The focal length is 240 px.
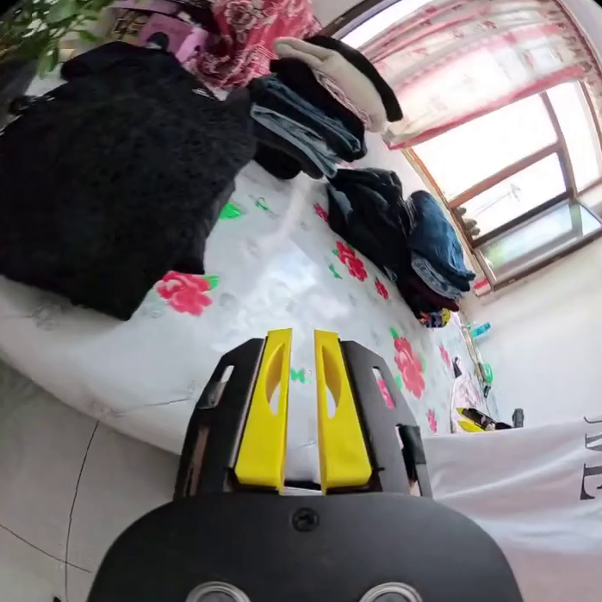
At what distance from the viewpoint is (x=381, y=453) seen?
0.200ft

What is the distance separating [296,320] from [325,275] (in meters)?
0.186

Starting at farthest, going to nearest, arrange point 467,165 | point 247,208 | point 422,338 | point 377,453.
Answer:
point 467,165 → point 422,338 → point 247,208 → point 377,453

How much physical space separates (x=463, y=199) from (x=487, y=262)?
0.681 m

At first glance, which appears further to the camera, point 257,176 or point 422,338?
point 422,338

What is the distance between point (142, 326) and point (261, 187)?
0.443 metres

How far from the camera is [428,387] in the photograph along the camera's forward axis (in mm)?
678

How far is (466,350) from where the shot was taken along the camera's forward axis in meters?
1.565

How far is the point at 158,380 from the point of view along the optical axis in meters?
0.222

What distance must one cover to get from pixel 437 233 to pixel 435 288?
21.0cm

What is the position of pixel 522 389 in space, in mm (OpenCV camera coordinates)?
(1887, 687, 1428)

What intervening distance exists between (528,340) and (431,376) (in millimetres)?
1806

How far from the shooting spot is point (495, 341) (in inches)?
73.20

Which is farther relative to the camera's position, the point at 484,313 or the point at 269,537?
the point at 484,313

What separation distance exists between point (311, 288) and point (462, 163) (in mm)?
2119

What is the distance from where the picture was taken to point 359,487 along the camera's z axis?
54mm

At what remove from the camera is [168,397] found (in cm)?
22.0

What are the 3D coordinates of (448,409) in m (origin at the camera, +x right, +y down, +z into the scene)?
(0.551, 0.390, 0.739)

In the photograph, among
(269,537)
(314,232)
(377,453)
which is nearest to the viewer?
(269,537)

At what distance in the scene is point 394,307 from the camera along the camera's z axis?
0.774 meters

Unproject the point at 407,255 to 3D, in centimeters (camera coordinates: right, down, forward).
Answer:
(36.4, -16.4, 78.3)

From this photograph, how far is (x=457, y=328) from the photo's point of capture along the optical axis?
5.292 ft

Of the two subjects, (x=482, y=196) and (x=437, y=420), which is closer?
(x=437, y=420)
